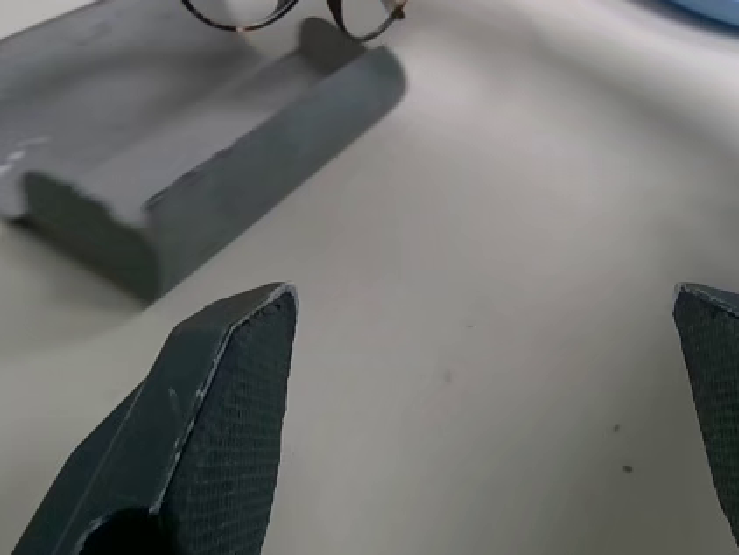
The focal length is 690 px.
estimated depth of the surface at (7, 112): 25.8 centimetres
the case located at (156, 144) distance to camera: 27.5 centimetres
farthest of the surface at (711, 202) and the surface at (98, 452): the surface at (711, 202)
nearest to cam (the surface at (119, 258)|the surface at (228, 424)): the surface at (228, 424)
